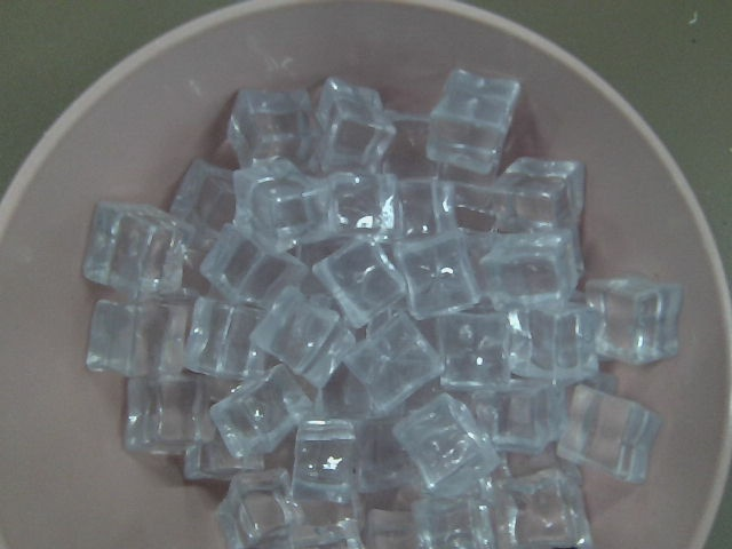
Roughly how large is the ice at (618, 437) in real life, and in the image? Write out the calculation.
Actual size ≈ 2.6 cm
Endpoints: (569, 422), (651, 448)
Size in the image = sqrt((651 - 569)^2 + (448 - 422)^2) = 86 px
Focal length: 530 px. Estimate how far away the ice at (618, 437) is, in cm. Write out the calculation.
Depth = focal length * actual size / size in the image = 530 * 2.6 / 86 = 16.0 cm
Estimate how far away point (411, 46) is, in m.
0.156
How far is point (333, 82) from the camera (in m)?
0.167
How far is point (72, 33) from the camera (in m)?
0.222
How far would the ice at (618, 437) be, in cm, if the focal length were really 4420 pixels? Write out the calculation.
Depth = focal length * actual size / size in the image = 4420 * 2.6 / 86 = 133.6 cm
